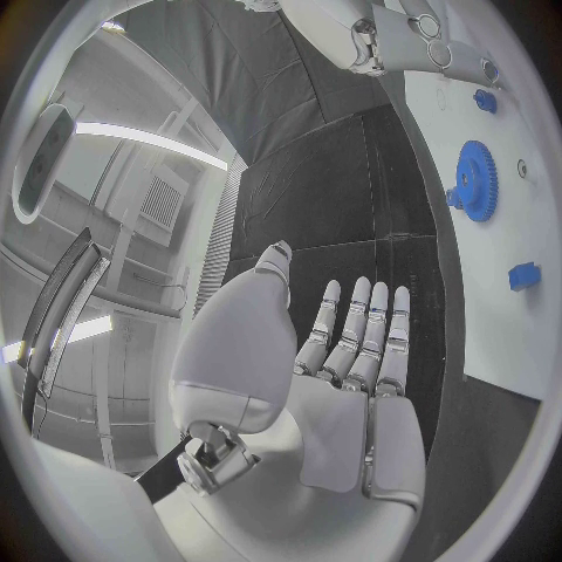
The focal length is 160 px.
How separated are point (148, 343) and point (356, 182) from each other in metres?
2.917

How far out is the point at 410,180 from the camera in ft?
1.715

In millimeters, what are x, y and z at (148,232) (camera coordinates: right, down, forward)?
(-1824, -531, 1659)

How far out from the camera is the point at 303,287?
0.774 metres

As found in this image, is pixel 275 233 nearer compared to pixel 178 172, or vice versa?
pixel 275 233

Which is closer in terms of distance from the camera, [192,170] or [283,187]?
[283,187]

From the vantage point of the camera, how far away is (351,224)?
678 millimetres

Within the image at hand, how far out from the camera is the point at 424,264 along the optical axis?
454mm

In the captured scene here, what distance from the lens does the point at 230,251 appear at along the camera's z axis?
1.304 m

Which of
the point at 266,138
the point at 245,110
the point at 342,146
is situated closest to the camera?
the point at 342,146

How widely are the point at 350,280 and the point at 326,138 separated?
0.778m

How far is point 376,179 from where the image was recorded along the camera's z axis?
2.057 ft

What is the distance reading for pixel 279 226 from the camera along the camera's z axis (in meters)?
0.976

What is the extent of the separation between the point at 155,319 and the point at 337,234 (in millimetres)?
2061

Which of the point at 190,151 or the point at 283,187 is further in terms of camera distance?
the point at 190,151

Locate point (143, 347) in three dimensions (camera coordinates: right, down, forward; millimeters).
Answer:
(-2089, 792, 1756)

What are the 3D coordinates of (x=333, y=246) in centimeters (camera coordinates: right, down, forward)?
(23.7, -13.3, 71.9)

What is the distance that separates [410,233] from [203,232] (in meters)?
2.048

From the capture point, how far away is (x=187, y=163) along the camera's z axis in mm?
1972

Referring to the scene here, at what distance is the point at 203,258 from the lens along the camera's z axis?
5.432ft

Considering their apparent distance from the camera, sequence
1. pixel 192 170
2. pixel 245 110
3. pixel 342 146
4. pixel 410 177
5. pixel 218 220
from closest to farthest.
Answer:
pixel 410 177 → pixel 342 146 → pixel 245 110 → pixel 218 220 → pixel 192 170

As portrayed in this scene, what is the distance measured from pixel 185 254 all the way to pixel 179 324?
31.86 inches

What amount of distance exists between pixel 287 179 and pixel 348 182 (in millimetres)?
441
